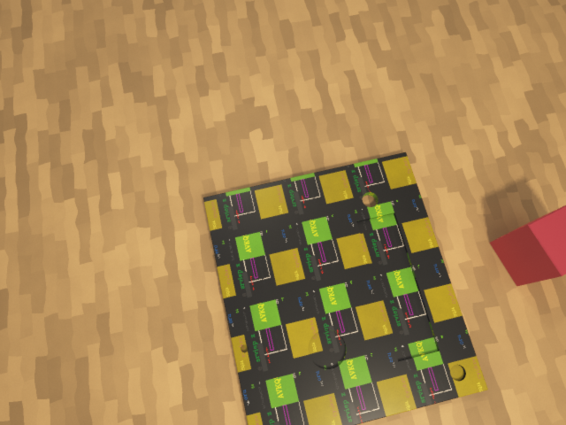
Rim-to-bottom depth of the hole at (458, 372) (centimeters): 0.4
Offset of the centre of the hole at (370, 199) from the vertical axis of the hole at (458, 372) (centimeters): 14.8
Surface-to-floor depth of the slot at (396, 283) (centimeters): 0.3
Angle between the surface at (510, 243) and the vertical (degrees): 0
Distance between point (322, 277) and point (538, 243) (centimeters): 15.5
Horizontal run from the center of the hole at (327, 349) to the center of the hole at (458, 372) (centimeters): 9.9
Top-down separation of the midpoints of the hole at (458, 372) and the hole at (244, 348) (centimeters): 16.1
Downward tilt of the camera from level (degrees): 74
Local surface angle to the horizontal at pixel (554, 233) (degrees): 0
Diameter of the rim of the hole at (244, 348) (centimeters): 0.6
